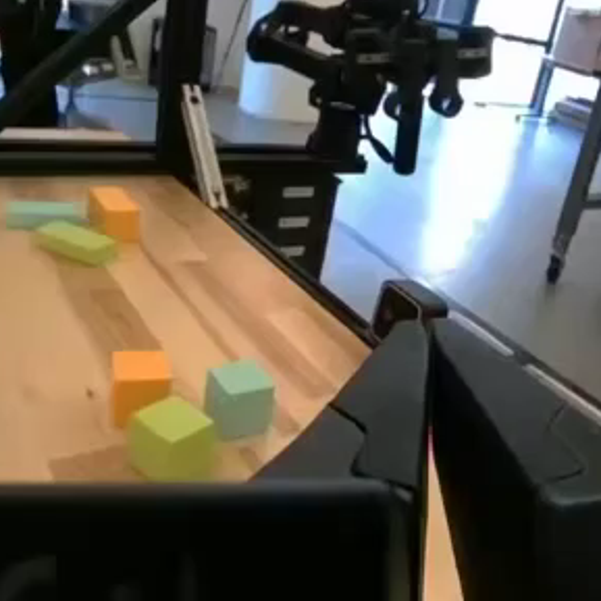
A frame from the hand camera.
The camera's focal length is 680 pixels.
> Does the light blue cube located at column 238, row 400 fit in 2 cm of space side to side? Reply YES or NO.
NO.
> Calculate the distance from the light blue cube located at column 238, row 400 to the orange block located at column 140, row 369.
Approximately 5.7 cm.
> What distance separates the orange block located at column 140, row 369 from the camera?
Approximately 37.0 cm.
